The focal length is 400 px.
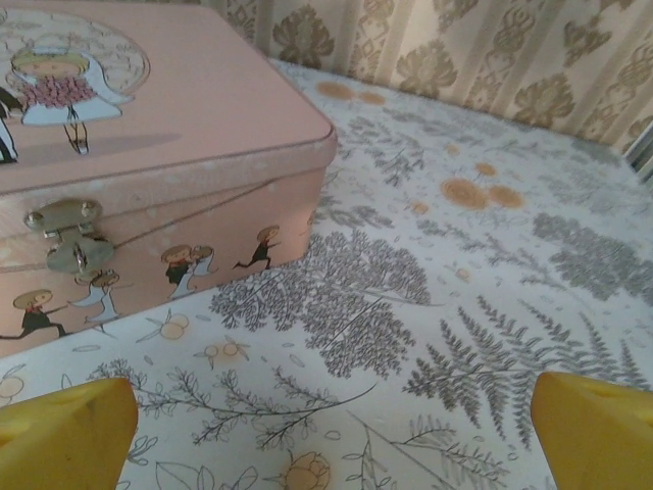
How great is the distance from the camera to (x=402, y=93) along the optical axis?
1.480 feet

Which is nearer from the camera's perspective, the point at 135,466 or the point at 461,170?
the point at 135,466

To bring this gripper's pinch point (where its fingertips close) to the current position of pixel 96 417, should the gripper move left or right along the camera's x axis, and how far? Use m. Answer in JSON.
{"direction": "left", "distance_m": 0.048}

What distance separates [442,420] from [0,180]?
8.06 inches

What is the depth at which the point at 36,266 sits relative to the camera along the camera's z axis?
0.147 meters

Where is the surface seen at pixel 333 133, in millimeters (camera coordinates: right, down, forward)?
(2, -53, 191)

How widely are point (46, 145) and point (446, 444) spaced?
209 mm

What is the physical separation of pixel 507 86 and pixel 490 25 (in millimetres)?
71

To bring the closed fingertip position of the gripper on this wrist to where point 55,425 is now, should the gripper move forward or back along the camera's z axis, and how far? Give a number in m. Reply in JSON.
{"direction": "back", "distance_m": 0.023}

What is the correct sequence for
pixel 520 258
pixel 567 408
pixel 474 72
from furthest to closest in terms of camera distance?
pixel 474 72 → pixel 520 258 → pixel 567 408

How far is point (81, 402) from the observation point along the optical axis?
77 mm

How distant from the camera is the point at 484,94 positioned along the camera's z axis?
457 mm

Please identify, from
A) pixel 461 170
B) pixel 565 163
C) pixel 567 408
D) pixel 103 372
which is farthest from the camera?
pixel 565 163

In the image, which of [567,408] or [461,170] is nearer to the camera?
[567,408]

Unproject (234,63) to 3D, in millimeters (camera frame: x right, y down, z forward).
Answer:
(-53, -101, 221)

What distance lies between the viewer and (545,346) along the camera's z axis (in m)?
0.238

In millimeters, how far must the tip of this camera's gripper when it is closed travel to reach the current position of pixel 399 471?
106

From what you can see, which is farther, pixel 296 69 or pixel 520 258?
pixel 296 69

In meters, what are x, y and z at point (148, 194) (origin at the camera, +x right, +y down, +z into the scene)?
(-0.069, -0.019, 0.151)

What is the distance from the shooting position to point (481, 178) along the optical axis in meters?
0.358

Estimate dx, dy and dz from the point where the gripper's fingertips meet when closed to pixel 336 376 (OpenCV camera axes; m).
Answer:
(0.002, 0.030, 0.105)

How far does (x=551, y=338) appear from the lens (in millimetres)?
243

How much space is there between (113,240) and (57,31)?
132 millimetres

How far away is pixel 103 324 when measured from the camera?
192 mm

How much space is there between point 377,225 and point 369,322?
83mm

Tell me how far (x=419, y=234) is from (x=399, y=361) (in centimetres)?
10.6

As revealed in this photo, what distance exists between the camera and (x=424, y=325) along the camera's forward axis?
231 mm
